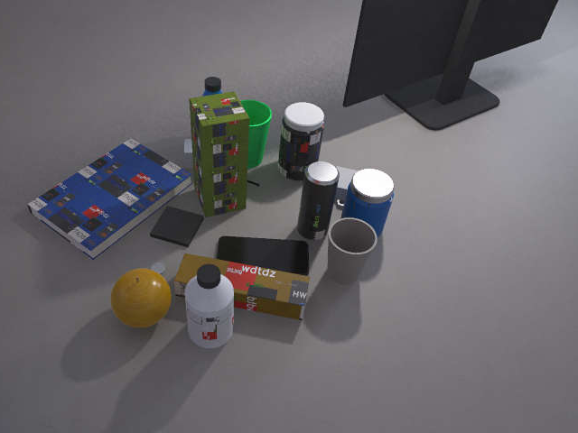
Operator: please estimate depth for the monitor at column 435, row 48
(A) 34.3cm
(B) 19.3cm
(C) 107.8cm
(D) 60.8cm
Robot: C
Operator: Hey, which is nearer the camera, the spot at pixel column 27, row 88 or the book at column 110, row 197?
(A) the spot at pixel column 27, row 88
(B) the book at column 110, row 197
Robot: B
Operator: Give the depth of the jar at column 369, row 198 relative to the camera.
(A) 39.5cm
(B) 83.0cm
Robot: B
